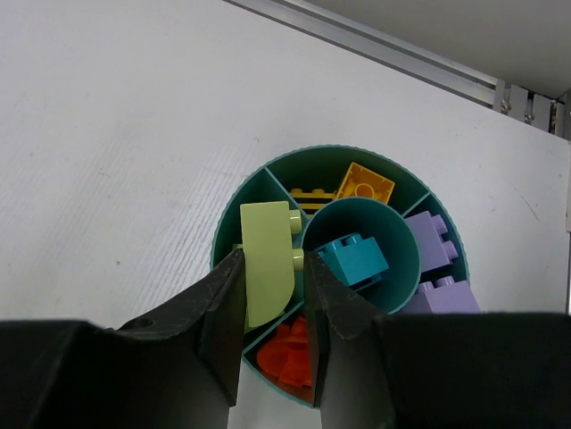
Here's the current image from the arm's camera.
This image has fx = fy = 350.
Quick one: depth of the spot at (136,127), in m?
About 0.303 m.
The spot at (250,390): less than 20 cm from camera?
No.
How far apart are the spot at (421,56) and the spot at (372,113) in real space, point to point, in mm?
About 128 mm.
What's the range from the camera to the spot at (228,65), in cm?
About 33.8 cm.
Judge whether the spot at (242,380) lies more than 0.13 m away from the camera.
Yes.
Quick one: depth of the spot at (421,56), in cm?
About 40.6 cm.
